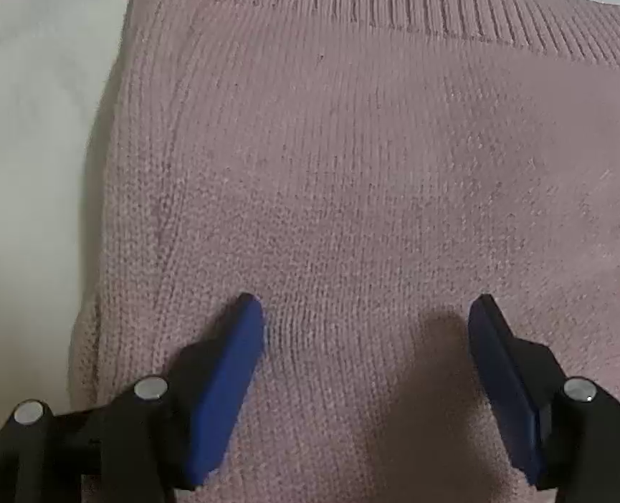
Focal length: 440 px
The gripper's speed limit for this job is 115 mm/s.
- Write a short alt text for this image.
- Blue-padded gripper fingers above a dusty pink knit garment.
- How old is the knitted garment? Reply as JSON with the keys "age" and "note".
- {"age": null, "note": "The garment's age can't be told from the photo."}
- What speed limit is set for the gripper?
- 115 mm/s
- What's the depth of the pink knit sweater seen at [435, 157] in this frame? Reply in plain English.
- Roughly 140 mm from the viewpoint.
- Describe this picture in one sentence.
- A robot gripper with two blue-padded black fingers is positioned over a dusty pink knitted garment lying on a pale surface.
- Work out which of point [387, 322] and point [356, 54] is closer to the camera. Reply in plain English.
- Point [387, 322] is closer to the camera.
